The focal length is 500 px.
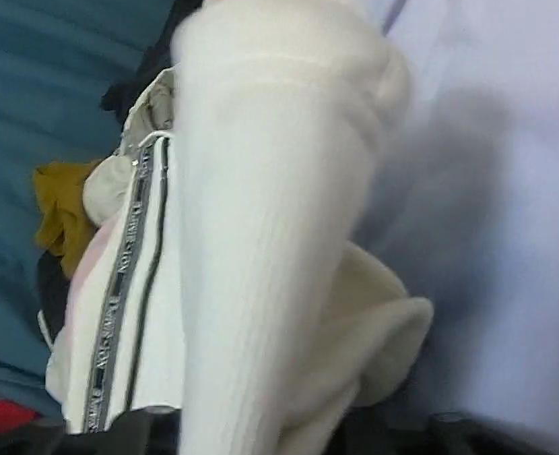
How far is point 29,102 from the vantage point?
1242 millimetres

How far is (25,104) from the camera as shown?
1.238 meters

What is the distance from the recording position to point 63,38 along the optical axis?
125.9cm

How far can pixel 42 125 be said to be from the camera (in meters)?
1.260

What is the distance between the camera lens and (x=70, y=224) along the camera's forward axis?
92.5 centimetres

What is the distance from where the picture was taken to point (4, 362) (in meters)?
1.229

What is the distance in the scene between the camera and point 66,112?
128.4 cm

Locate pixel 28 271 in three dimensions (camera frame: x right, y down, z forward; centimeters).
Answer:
(-69.9, 11.4, 127.0)

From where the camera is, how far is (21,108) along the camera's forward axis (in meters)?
1.235

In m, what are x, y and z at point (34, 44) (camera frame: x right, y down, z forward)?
(-0.680, -0.537, 1.234)

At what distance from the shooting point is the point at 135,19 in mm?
1328
